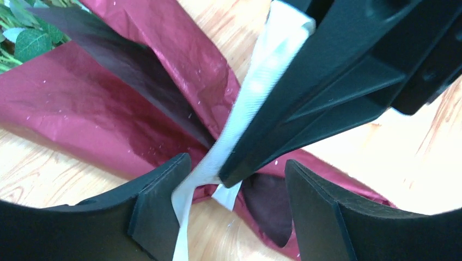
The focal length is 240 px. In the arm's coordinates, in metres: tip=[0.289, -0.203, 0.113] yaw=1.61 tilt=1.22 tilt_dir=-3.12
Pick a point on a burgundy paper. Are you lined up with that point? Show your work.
Burgundy paper: pixel (68, 103)
Going straight down, the gripper lands at: (234, 162)
Offset right in the image ~ -0.145 m
Offset up in the image ~ 0.057 m
Image right, in the arm's axes = (cos(yaw), sin(yaw)) = (cos(1.61), sin(1.61)) = (-0.039, 0.999)
Image up, in the arm's axes = (-sin(yaw), cos(yaw)) = (-0.999, -0.039)
Move = offset right * image right + offset up * image up = -0.145 * (-0.039, 0.999) + 0.057 * (-0.999, -0.039) = (-0.051, -0.147) m
Goal = tip + move = (0.289, -0.203) + (-0.051, -0.147) = (0.238, -0.350) m
Length of the move = sqrt((-0.051)**2 + (-0.147)**2) = 0.156 m
Lined up (within 0.02 m)? 0.156 >= 0.02, so no
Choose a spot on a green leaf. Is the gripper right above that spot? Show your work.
Green leaf: pixel (34, 44)
Going straight down, the gripper lands at: (234, 162)
Offset right in the image ~ -0.214 m
Offset up in the image ~ 0.134 m
Image right, in the arm's axes = (cos(yaw), sin(yaw)) = (cos(1.61), sin(1.61)) = (-0.039, 0.999)
Image up, in the arm's axes = (-sin(yaw), cos(yaw)) = (-0.999, -0.039)
Move = offset right * image right + offset up * image up = -0.214 * (-0.039, 0.999) + 0.134 * (-0.999, -0.039) = (-0.126, -0.219) m
Goal = tip + move = (0.289, -0.203) + (-0.126, -0.219) = (0.163, -0.422) m
Length of the move = sqrt((-0.126)**2 + (-0.219)**2) = 0.253 m
Lined up (within 0.02 m)? 0.253 >= 0.02, so no
